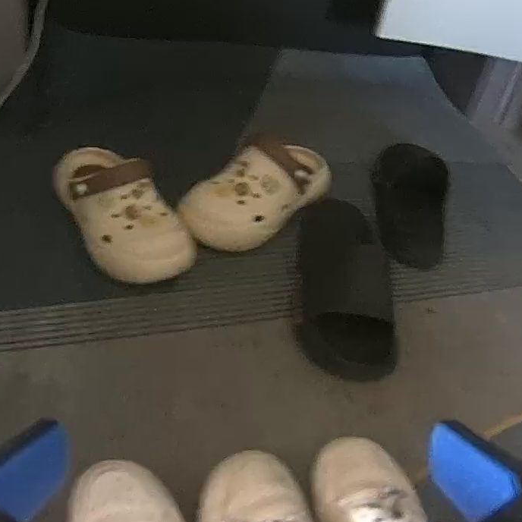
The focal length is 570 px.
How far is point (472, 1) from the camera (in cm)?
91.6
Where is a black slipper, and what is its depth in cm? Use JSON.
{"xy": [344, 330], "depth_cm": 66.1}
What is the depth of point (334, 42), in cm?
115.3
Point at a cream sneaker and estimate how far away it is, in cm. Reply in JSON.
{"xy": [370, 512], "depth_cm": 47.2}
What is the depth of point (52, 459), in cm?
11.8
